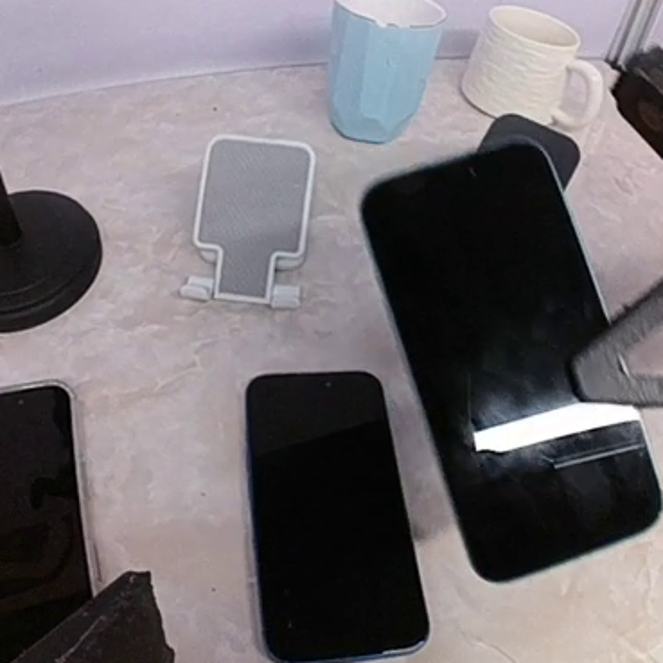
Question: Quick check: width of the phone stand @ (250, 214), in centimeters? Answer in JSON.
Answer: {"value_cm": 6.6}

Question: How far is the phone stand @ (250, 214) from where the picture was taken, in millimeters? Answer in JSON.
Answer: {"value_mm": 354}

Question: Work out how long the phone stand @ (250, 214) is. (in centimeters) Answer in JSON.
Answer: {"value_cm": 9.6}

